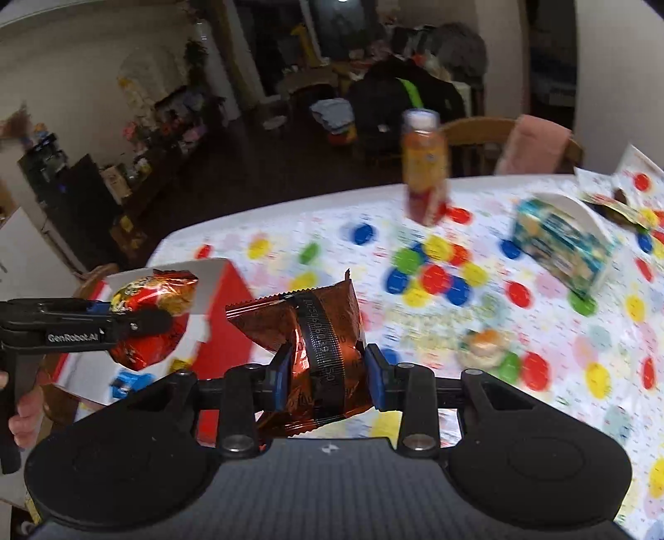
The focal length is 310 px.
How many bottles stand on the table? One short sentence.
There is one bottle standing on the table.
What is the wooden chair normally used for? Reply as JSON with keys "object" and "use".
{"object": "wooden chair", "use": "sitting on"}
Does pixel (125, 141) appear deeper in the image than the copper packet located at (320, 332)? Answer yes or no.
Yes
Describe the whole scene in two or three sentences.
A black gripper holds a shiny brown packet with a dark band over a table with a colourful dotted cover. A bottle, a patterned carton and a red-and-white box are on the table, and another gripper reaches in from the left near a red and gold packet. Behind the table is a dim, cluttered room with a dark floor.
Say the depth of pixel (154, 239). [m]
2.18
